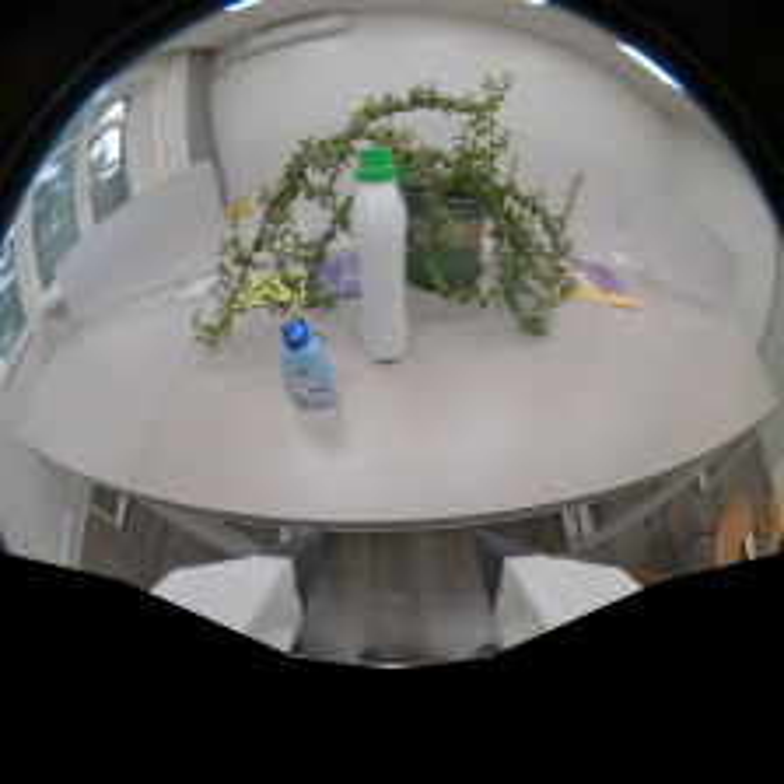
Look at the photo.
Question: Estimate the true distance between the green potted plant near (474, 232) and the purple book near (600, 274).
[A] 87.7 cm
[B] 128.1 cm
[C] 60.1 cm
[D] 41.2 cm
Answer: D

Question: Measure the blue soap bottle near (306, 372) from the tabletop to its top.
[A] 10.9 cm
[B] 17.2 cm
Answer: A

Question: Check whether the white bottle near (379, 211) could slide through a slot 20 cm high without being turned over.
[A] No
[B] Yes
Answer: A

